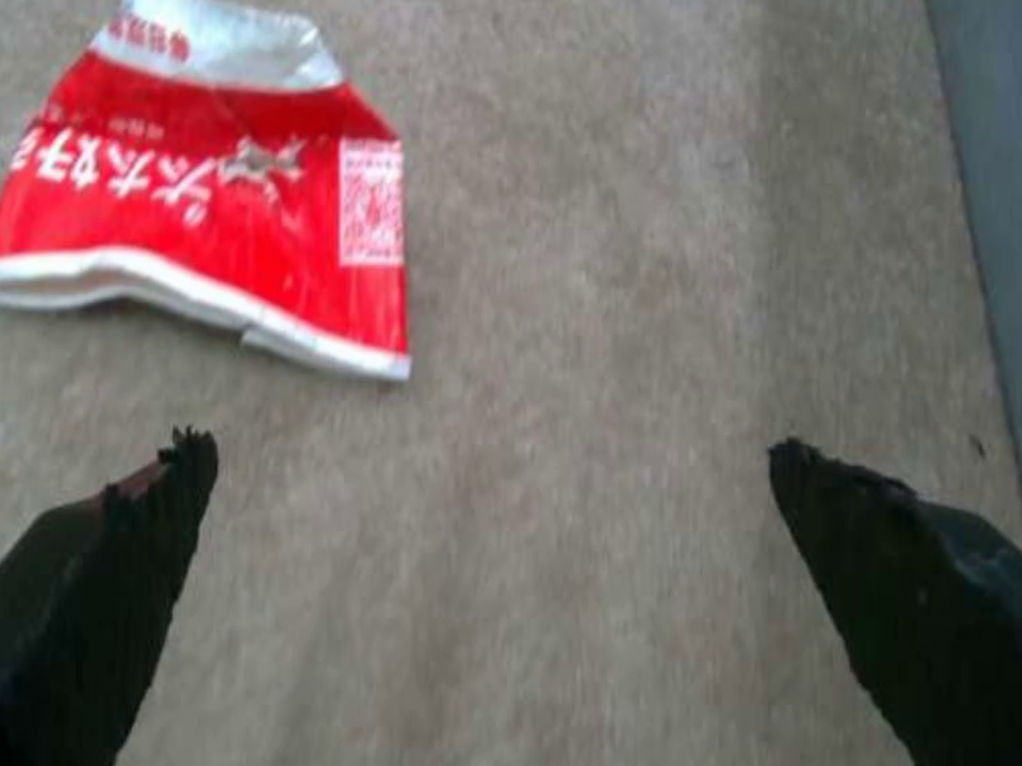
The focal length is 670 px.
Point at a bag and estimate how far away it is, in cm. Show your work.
Location: (204, 171)
Opposite edges: (25, 133), (403, 206)
Size in pixels = √((403 − 25)² + (206 − 133)²) = 385 px
Physical size ≈ 14.9 cm
Distance = focal length × physical size / size in pixels = 670 × 14.9 / 385 = 25.9 cm
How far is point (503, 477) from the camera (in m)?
0.258
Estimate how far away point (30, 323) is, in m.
0.246
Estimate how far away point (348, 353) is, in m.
0.254
